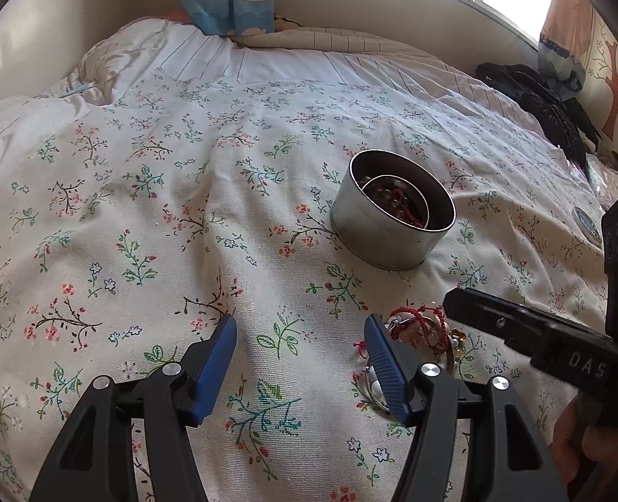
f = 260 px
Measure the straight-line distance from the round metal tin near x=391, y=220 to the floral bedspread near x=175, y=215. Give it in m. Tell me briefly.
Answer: Roughly 0.184 metres in a straight line.
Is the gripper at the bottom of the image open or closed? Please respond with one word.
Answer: Open
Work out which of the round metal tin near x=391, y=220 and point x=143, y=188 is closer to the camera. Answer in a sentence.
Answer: That would be the round metal tin near x=391, y=220.
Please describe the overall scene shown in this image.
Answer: The image shows a bed covered with a white fabric patterned with small flowers and leafy sprigs in red, green and blue. A silver metal container with a smaller one inside it rests on the fabric, near a tangle of red and metallic items. The black jaws of a gripper with blue inner pads extend from the bottom edge, and a hand is partly visible at the right beside a black device.
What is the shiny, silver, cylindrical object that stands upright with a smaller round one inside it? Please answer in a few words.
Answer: A round metal container
